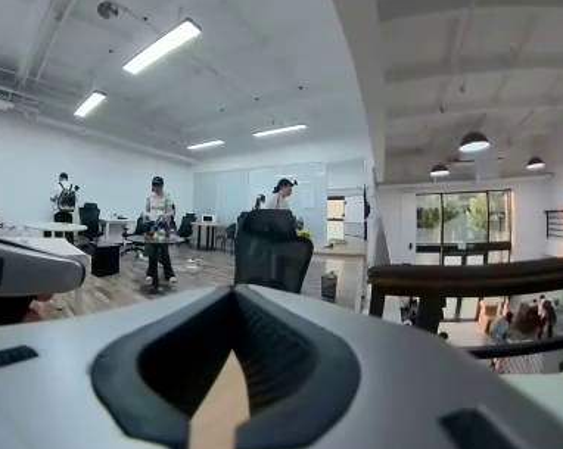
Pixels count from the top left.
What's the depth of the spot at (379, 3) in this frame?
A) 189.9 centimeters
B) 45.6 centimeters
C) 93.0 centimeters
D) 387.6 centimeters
A) 189.9 centimeters

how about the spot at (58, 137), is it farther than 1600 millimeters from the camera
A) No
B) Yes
B) Yes

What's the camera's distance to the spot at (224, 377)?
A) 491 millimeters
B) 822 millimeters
A) 491 millimeters

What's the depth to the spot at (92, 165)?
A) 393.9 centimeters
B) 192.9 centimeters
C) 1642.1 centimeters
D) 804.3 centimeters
A) 393.9 centimeters

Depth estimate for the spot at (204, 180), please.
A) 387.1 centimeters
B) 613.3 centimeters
B) 613.3 centimeters

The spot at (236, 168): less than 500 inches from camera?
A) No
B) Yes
B) Yes

